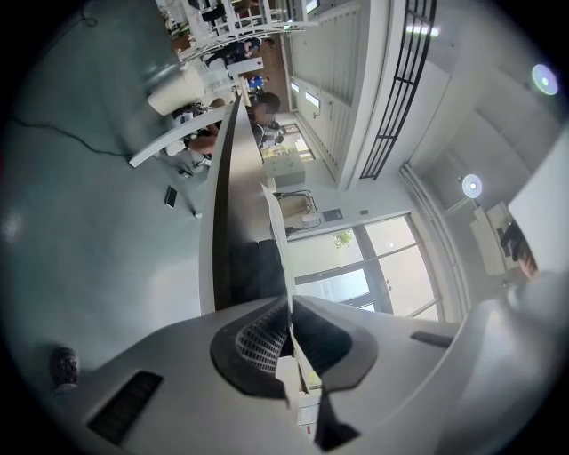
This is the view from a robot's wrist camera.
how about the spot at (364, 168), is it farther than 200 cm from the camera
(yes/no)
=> yes
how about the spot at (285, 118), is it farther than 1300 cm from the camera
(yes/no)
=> no
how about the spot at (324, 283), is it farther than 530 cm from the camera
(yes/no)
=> no
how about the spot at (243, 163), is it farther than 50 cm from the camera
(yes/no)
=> no
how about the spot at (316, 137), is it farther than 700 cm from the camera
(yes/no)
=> no
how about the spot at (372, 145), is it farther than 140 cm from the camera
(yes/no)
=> yes
